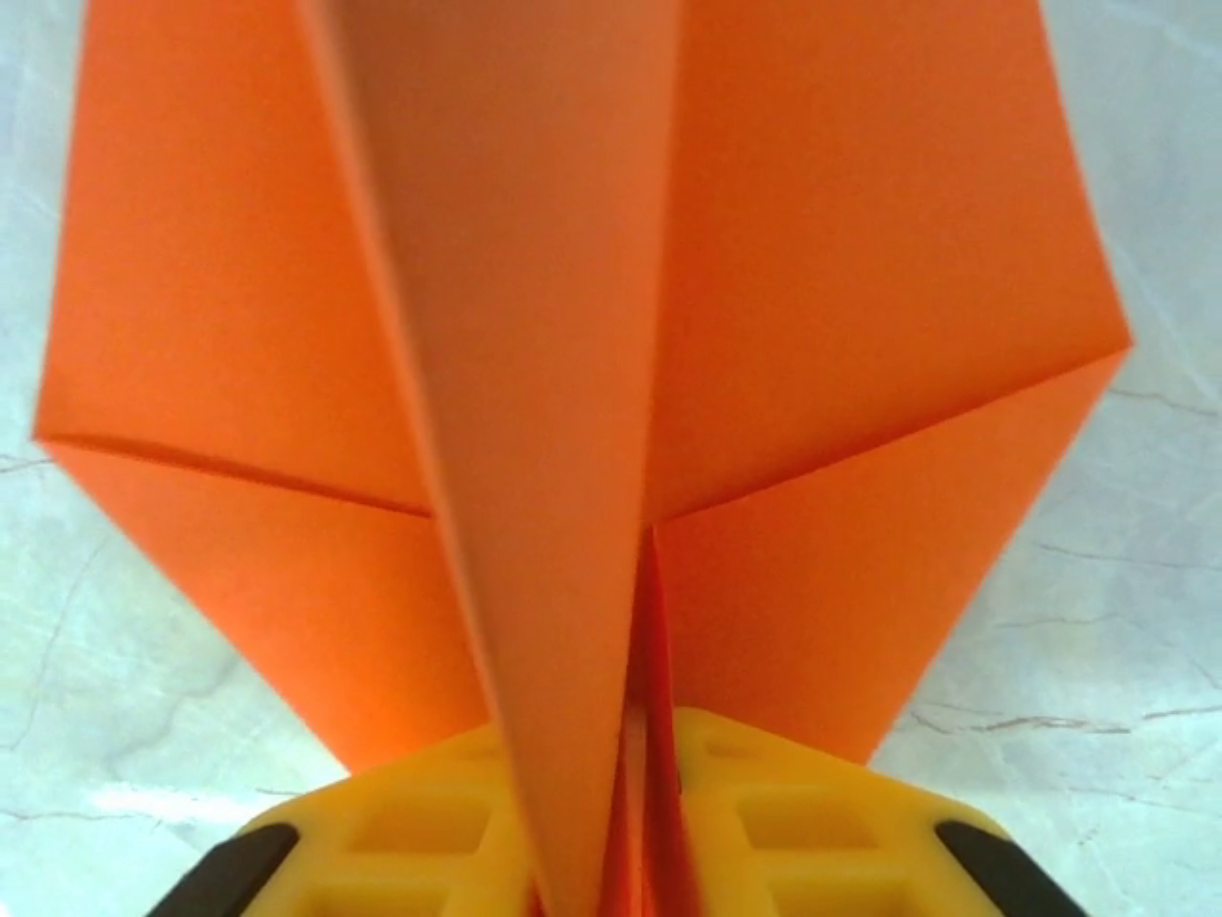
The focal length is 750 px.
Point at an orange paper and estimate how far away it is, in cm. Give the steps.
Pixel: (791, 358)
Edges: (56, 457), (1056, 457)
Apparent span = 1056 - 56 = 1000 px
Physical span ≈ 10.6 cm
Distance from the camera = focal length × physical span / apparent span = 750 × 10.6 / 1000 = 8.0 cm
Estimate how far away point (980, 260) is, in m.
0.071
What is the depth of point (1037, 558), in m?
0.082
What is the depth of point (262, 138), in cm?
7.1
